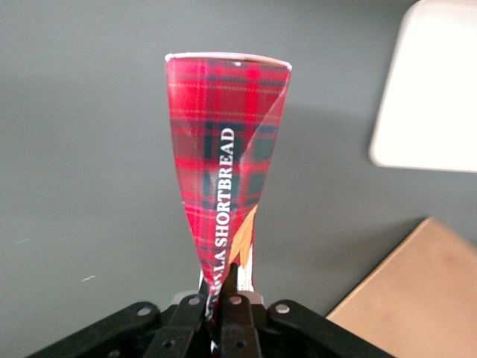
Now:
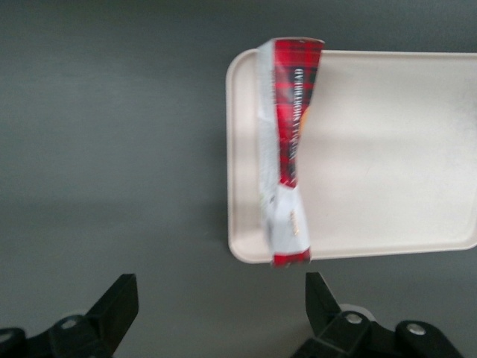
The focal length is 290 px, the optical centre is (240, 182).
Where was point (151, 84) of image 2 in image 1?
[345, 19]
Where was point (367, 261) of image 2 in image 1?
[464, 178]
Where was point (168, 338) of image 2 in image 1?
[303, 220]
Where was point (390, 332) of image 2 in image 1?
on the gripper
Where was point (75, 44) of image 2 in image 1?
out of view
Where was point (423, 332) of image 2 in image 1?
on the gripper
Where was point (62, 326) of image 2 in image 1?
on the gripper
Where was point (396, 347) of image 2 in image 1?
on the gripper
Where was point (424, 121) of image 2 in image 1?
out of view
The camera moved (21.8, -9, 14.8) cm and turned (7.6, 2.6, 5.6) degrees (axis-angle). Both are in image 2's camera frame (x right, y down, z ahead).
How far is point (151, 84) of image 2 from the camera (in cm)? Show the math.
Match in image 1: (345, 19)
Lens distortion: small
Corrected for the turn = (345, 19) rotated by (-7.6, -2.6, -5.6) degrees = (311, 60)
Parallax in x = 311 - 151 = 160 px
Pixels from centre = 311 - 240 = 71 px
Depth = (focal length · move right - pixels from centre · move ahead) / parallax = (290 · 21.8 - 71 · 14.8) / 160 = (6322 - 1050.8) / 160 = 5271.2 / 160 = 32.9 cm
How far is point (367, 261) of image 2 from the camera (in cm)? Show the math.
Match in image 1: (464, 178)
Lens distortion: small
Corrected for the turn = (464, 178) rotated by (-7.6, -2.6, -5.6) degrees = (445, 195)
Parallax in x = 445 - 367 = 78 px
Pixels from centre = 445 - 240 = 205 px
Depth = (focal length · move right - pixels from centre · move ahead) / parallax = (290 · 21.8 - 205 · 14.8) / 78 = (6322 - 3034) / 78 = 3288 / 78 = 42.2 cm
